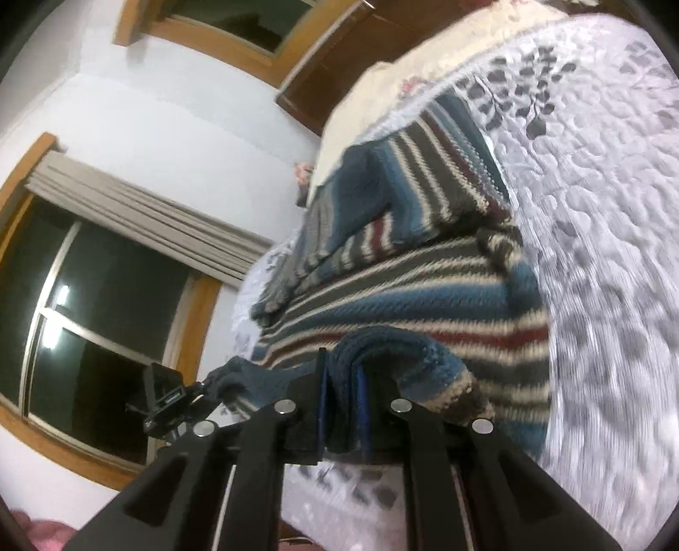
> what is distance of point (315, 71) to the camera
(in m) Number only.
1.362
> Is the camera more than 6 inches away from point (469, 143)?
Yes.
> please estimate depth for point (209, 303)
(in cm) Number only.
146.0
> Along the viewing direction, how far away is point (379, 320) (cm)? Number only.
22.7
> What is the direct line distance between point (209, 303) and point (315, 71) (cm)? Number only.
163.9
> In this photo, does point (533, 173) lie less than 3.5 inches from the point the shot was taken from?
No.
